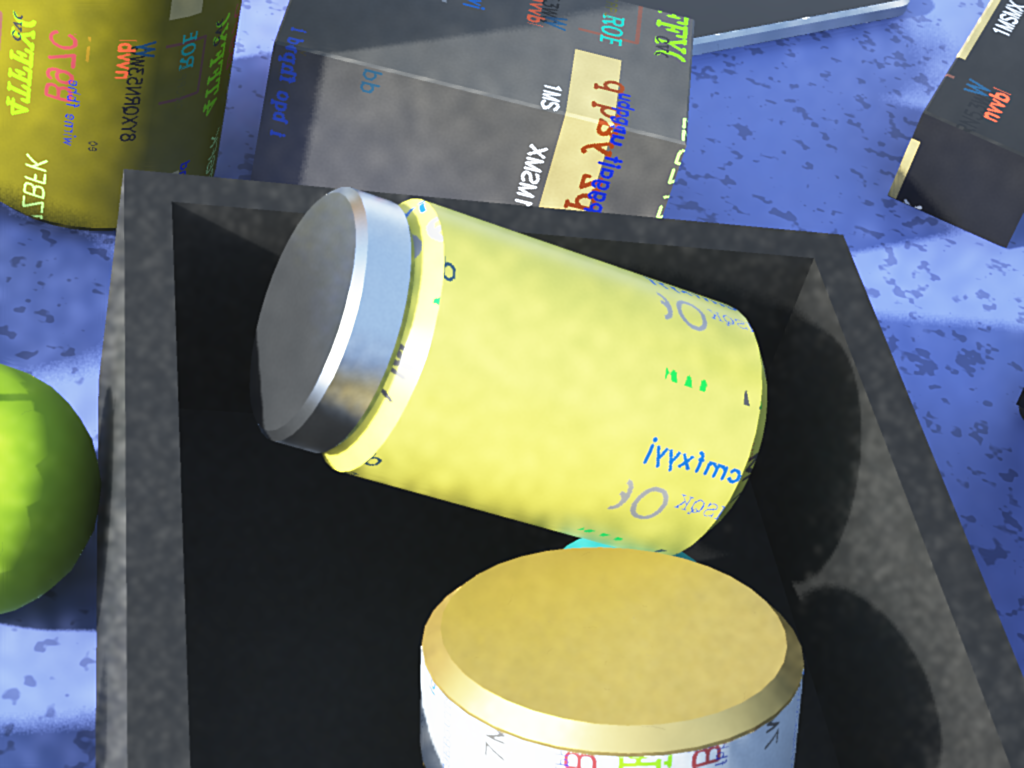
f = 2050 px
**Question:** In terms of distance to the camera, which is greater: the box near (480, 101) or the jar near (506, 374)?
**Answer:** the box

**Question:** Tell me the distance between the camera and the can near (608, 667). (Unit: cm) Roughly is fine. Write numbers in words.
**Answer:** forty-four centimetres

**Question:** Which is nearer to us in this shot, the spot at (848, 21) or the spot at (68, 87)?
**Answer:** the spot at (68, 87)

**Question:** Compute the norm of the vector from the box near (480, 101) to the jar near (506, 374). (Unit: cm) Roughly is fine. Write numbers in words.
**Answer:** seventeen centimetres

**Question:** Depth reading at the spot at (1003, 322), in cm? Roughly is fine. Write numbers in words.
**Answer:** sixty-nine centimetres

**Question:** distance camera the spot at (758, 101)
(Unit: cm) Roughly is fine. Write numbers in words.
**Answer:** seventy-six centimetres

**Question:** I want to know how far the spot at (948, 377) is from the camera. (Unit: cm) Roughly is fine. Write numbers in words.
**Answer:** sixty-six centimetres

